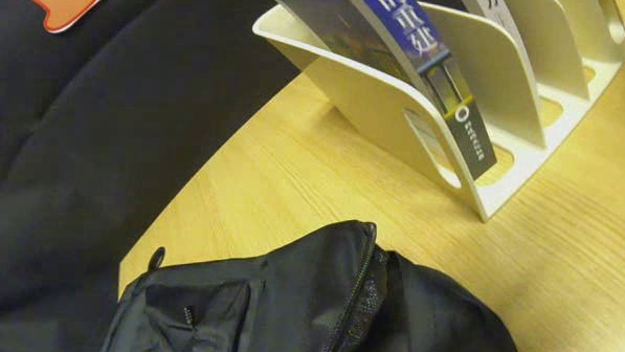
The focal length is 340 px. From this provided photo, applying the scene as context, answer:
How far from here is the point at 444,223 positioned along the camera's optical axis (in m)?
0.286

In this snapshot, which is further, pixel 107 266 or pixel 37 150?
pixel 107 266

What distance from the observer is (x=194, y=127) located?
648 millimetres

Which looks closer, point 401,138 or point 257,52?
point 401,138

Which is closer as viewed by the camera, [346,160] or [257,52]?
[346,160]

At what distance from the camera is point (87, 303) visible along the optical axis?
0.704 metres

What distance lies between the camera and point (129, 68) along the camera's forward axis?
516mm

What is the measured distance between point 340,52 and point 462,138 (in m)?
0.157

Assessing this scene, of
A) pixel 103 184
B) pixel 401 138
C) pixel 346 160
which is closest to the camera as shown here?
pixel 401 138

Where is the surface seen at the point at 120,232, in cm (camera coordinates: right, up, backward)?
(-44.8, -12.9, -68.1)

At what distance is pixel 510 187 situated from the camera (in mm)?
257

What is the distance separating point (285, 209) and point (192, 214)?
255 millimetres

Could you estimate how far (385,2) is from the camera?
177 mm

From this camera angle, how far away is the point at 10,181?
48.2cm

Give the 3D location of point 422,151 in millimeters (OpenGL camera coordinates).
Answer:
(91, 26, -271)

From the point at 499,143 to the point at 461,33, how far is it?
0.422 ft

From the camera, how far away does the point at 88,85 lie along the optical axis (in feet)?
1.610

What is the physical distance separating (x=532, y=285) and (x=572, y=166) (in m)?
0.133

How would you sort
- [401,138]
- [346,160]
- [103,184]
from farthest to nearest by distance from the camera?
1. [103,184]
2. [346,160]
3. [401,138]

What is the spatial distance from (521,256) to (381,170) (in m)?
0.193

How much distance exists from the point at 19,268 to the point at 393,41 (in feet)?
2.988

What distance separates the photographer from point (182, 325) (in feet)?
1.018

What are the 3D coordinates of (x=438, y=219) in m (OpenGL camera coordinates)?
(0.117, -0.041, -0.293)
